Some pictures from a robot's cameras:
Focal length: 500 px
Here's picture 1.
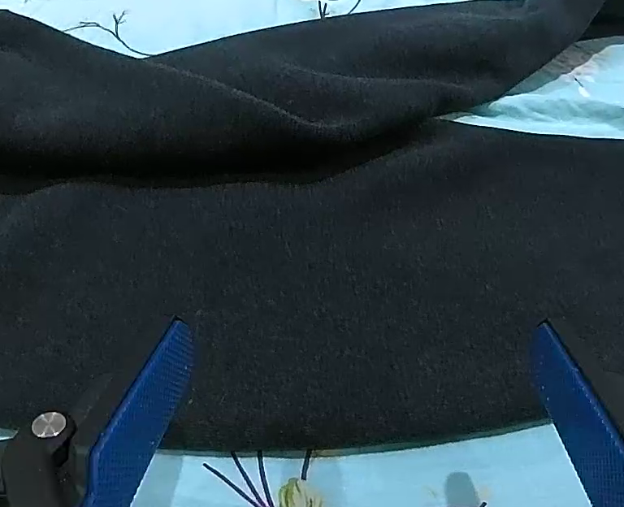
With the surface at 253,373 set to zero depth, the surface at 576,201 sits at 1.8in.
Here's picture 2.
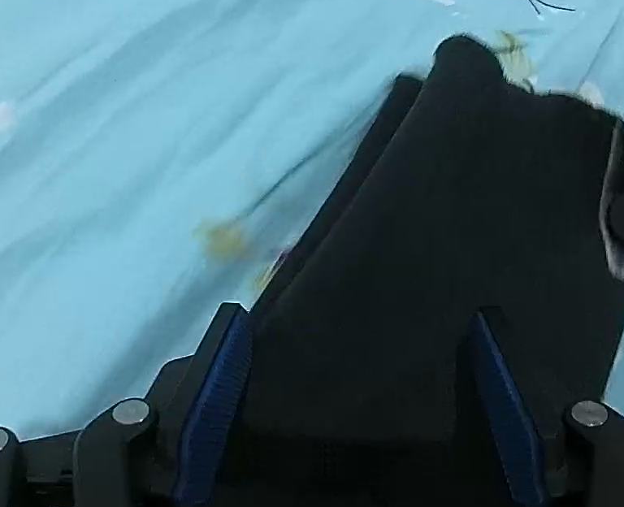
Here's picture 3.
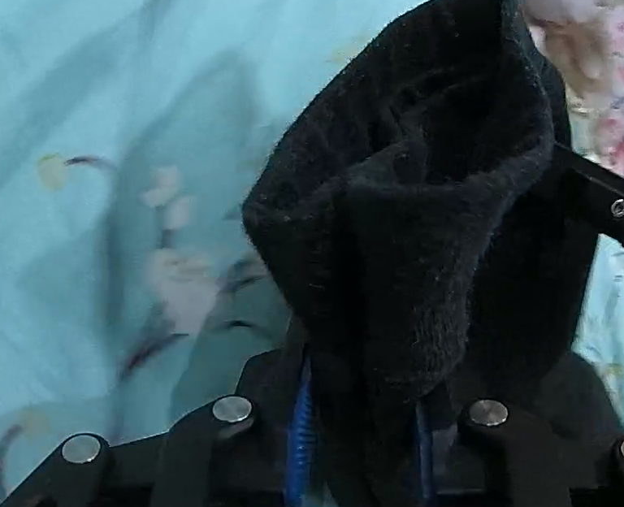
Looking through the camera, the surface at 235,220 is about 6.1in away.
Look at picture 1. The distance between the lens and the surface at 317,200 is 8.0in.
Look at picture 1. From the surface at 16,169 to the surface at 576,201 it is 10.1in.
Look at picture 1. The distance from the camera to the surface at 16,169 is 7.8in.
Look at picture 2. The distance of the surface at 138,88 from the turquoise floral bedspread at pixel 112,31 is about 1.1in.
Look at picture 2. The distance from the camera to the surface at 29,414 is 4.9in.
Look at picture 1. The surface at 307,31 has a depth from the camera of 10.2in.
